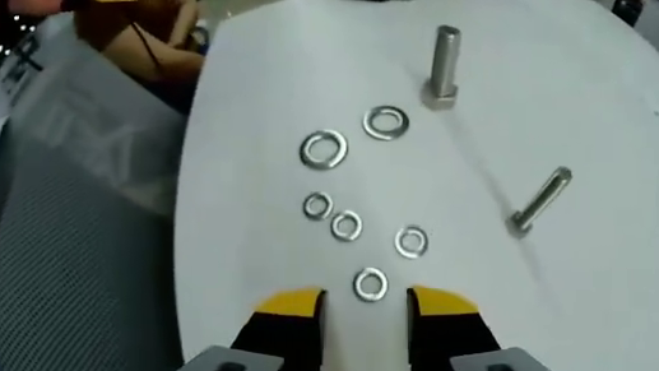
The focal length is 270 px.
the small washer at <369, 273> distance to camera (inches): 5.6
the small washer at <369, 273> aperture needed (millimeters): 19
